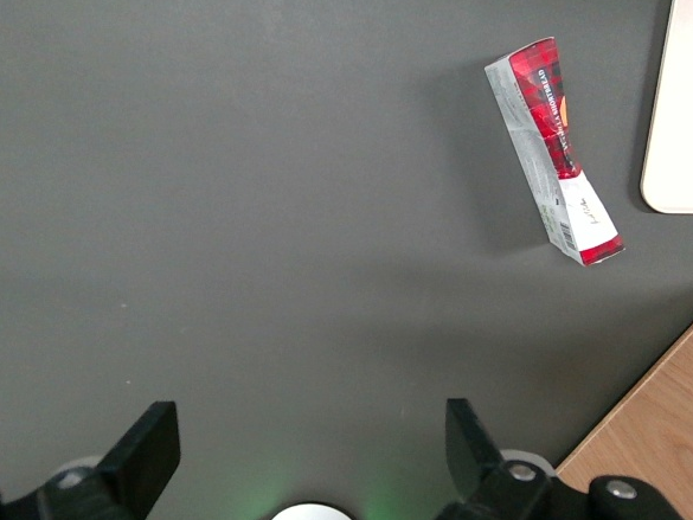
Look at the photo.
Input: depth from camera for the tray at (685, 87)
Answer in centimeters. Format: JSON
Output: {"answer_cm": 48.3}
Input: Which is nearer in depth, the spot at (255, 315) or the cookie box at (552, 151)? Format: JSON
Output: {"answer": "cookie box at (552, 151)"}
Input: Please tell me whether the spot at (558, 376) or the spot at (350, 74) is farther from the camera. Format: JSON
Output: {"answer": "spot at (558, 376)"}
Input: Along the viewing direction, how far away is the spot at (365, 435) (centimeters)? Format: JSON
Output: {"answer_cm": 62.6}
Input: distance from camera to the spot at (1, 130) (centimeters)? Format: JSON
Output: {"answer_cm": 53.9}
